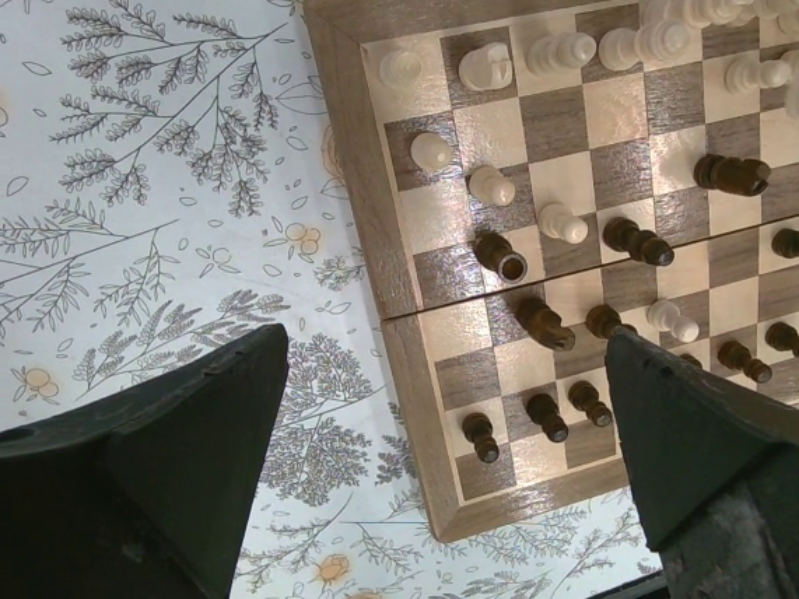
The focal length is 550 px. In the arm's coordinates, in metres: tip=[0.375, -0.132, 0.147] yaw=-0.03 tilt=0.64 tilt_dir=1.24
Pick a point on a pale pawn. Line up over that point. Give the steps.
Pale pawn: pixel (557, 221)
Going straight down, the gripper lands at: (394, 250)
Error right in the image ≈ 0.072 m
Error up in the image ≈ 0.015 m
Image right, in the arm's axes = (cos(yaw), sin(yaw)) = (cos(-0.03), sin(-0.03)) = (1.000, -0.030)
Image up, in the arm's axes = (-sin(yaw), cos(yaw)) = (0.030, 1.000)
Move = error right × image right + error up × image up = 0.072 × (1.000, -0.030) + 0.015 × (0.030, 1.000) = (0.072, 0.013) m
Target = tip + move = (0.375, -0.132) + (0.072, 0.013) = (0.447, -0.119) m
Distance to move = √(0.072² + 0.013²) = 0.073 m
Lined up already (within 0.02 m)? 0.073 ≥ 0.02, so no
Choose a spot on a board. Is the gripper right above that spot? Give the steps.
Board: pixel (607, 143)
Going straight down, the gripper lands at: (394, 250)
Error right in the image ≈ 0.101 m
Error up in the image ≈ 0.049 m
Image right, in the arm's axes = (cos(yaw), sin(yaw)) = (cos(-0.03), sin(-0.03)) = (1.000, -0.030)
Image up, in the arm's axes = (-sin(yaw), cos(yaw)) = (0.030, 1.000)
Move = error right × image right + error up × image up = 0.101 × (1.000, -0.030) + 0.049 × (0.030, 1.000) = (0.102, 0.046) m
Target = tip + move = (0.375, -0.132) + (0.102, 0.046) = (0.477, -0.086) m
Distance to move = √(0.102² + 0.046²) = 0.112 m
Lined up (within 0.02 m)? 0.112 ≥ 0.02, so no
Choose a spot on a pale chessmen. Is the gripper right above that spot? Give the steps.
Pale chessmen: pixel (557, 53)
Going straight down, the gripper lands at: (394, 250)
Error right in the image ≈ 0.061 m
Error up in the image ≈ 0.084 m
Image right, in the arm's axes = (cos(yaw), sin(yaw)) = (cos(-0.03), sin(-0.03)) = (1.000, -0.030)
Image up, in the arm's axes = (-sin(yaw), cos(yaw)) = (0.030, 1.000)
Move = error right × image right + error up × image up = 0.061 × (1.000, -0.030) + 0.084 × (0.030, 1.000) = (0.064, 0.082) m
Target = tip + move = (0.375, -0.132) + (0.064, 0.082) = (0.439, -0.050) m
Distance to move = √(0.064² + 0.082²) = 0.104 m
Lined up (within 0.02 m)? 0.104 ≥ 0.02, so no
